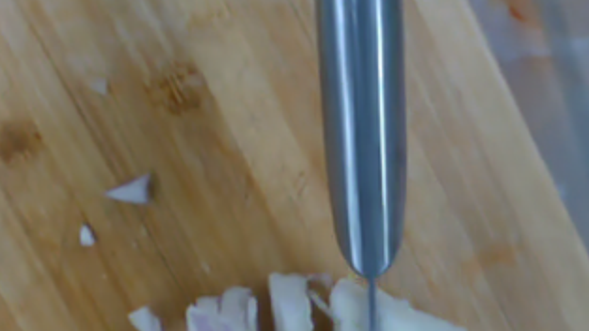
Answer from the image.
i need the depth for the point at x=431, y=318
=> 308 mm
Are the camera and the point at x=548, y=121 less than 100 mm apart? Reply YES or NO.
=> NO
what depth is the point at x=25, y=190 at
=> 319 mm
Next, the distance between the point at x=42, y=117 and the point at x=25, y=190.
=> 27 mm
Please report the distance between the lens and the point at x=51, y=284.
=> 320 mm
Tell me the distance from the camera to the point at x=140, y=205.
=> 317 mm
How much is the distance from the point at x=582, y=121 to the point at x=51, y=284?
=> 209 mm
